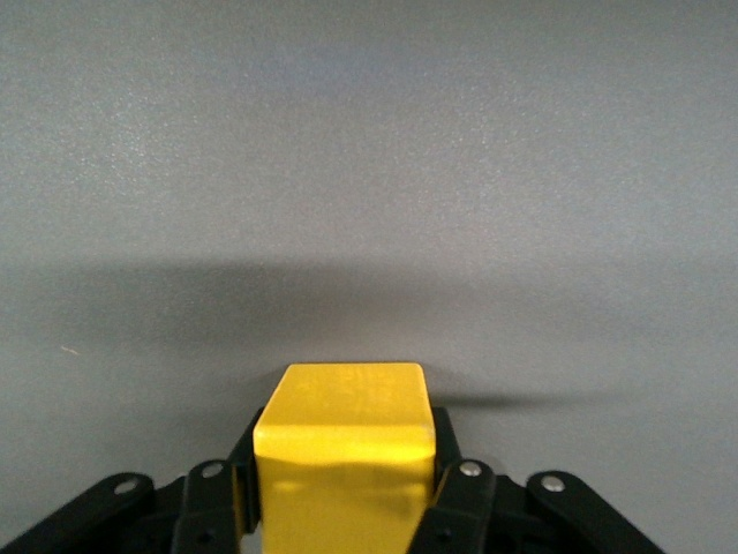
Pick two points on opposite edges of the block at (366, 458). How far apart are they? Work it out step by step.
True span ≈ 4.6 cm
Edges: (255, 458), (435, 458)
Span in the image = 435 - 255 = 180 px
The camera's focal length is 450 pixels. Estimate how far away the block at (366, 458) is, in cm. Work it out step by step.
Depth = focal length × true span / span in the image = 450 × 4.6 / 180 = 11.5 cm
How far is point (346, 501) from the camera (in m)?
0.113
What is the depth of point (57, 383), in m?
0.162
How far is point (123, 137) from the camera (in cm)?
15.0
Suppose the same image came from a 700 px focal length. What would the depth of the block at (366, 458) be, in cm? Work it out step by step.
Depth = focal length × true span / span in the image = 700 × 4.6 / 180 = 17.9 cm
